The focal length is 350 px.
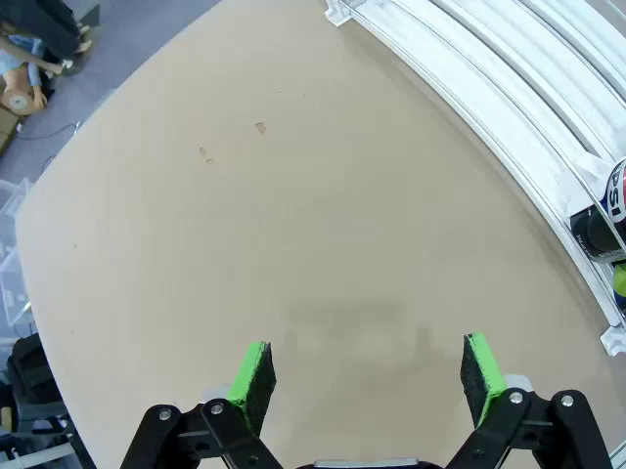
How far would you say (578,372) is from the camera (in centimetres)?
19.7

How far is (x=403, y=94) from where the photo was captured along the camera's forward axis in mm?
262

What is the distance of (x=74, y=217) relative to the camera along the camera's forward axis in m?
0.342

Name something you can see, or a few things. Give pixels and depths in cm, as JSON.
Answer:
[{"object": "table", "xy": [294, 195], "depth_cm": 27.3}]

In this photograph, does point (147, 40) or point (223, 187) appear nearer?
point (223, 187)

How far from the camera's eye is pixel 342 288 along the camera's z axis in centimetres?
25.3

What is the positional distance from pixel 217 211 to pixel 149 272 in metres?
0.089

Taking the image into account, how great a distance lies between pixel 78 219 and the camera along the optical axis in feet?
1.113

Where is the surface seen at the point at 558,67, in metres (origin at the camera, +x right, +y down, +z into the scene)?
(0.207, -0.144, 0.222)

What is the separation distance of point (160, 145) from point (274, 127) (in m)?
0.121

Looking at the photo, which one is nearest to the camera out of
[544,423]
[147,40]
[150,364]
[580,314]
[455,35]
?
[544,423]

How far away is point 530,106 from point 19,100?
8.571ft

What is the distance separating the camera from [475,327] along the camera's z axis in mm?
225

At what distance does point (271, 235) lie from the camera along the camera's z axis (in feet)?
0.898

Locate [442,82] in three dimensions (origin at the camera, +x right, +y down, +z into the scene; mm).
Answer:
(103, -123, 248)

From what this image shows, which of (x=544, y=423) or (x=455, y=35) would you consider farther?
(x=455, y=35)

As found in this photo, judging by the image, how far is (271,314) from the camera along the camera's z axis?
26.5cm

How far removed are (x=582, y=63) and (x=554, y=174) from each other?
120 mm
